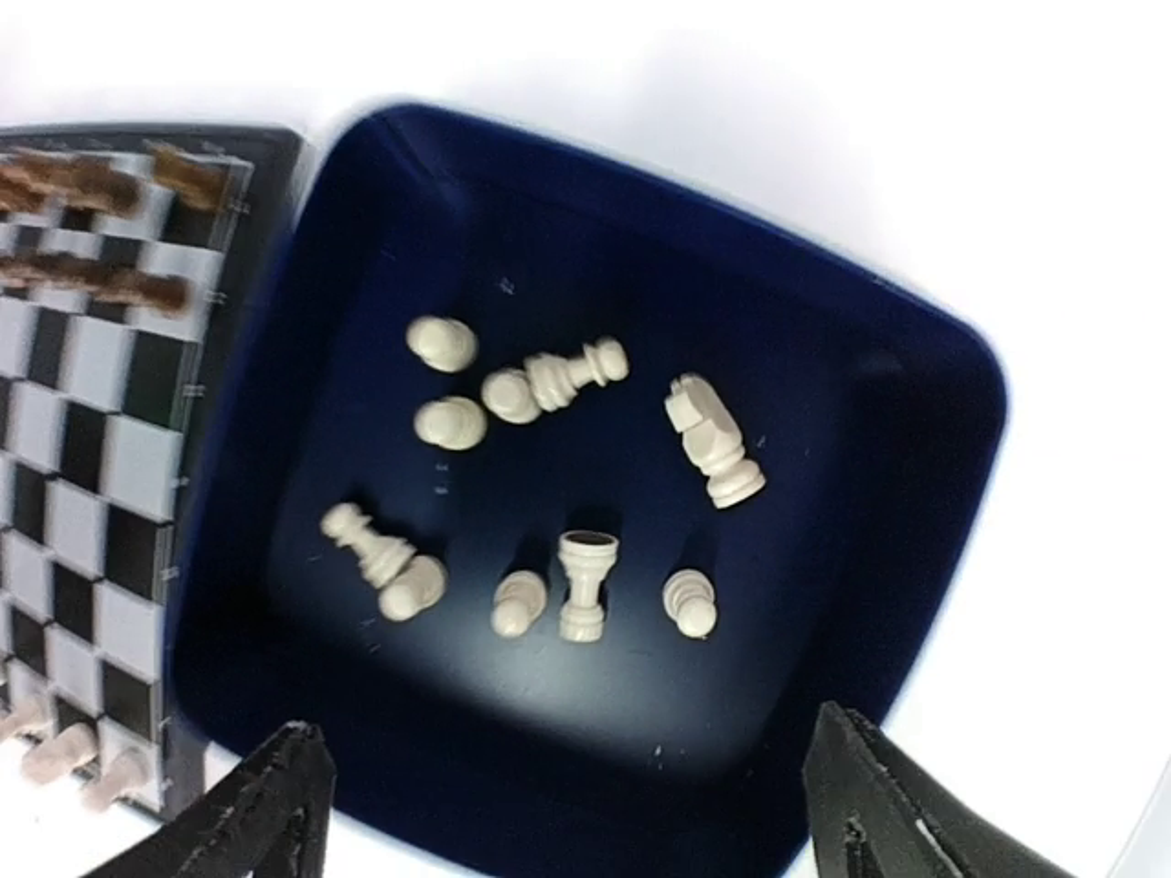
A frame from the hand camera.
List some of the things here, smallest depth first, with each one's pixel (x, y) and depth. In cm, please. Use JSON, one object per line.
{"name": "brown chess piece", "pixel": [90, 183], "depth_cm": 15.6}
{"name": "brown chess piece", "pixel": [202, 187], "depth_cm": 17.0}
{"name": "white chess piece", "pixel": [688, 599], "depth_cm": 17.0}
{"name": "white chess piece", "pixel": [443, 344], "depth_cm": 17.1}
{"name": "white chess piece", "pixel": [507, 394], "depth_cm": 17.1}
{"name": "brown chess piece", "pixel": [169, 295], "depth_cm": 17.3}
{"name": "white chess piece", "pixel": [449, 423], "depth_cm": 17.4}
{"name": "white chess piece", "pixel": [712, 439], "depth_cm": 17.5}
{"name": "white chess piece", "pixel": [520, 599], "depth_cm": 17.6}
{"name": "white chess piece", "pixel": [555, 383], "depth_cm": 17.7}
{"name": "white chess piece", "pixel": [586, 556], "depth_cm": 17.9}
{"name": "white chess piece", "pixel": [419, 586], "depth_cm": 18.0}
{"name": "white chess piece", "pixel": [381, 558], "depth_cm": 18.2}
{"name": "white chess piece", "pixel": [128, 770], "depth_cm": 18.5}
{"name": "black and white chessboard", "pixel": [103, 406], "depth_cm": 18.6}
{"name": "dark blue bin", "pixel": [606, 635], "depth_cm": 19.3}

